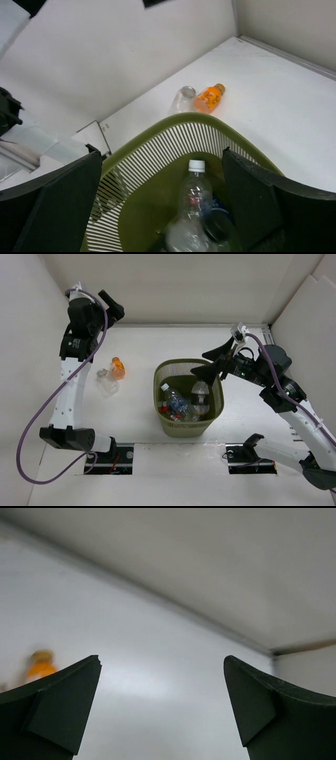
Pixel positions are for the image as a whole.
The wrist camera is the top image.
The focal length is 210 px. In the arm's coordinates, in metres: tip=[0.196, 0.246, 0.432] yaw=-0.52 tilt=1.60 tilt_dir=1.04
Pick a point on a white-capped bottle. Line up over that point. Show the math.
White-capped bottle: at (195, 191)
Going straight down, the gripper lands at: (216, 243)
Error right in the image ≈ -0.021 m
Error up in the image ≈ 0.079 m
Image right, in the arm's axes = (cos(yaw), sin(yaw)) = (cos(-0.52), sin(-0.52)) = (0.868, -0.497)
Image up, in the arm's axes = (-sin(yaw), cos(yaw)) = (0.497, 0.868)
Move = error right · image right + error up · image up = -0.021 · (0.868, -0.497) + 0.079 · (0.497, 0.868) = (0.021, 0.079) m
Goal = tip + move = (0.196, 0.246) + (0.021, 0.079) = (0.217, 0.325) m
Length of the move = √(0.021² + 0.079²) = 0.082 m
Lined up to begin with (within 0.02 m)? 0.082 ≥ 0.02, so no
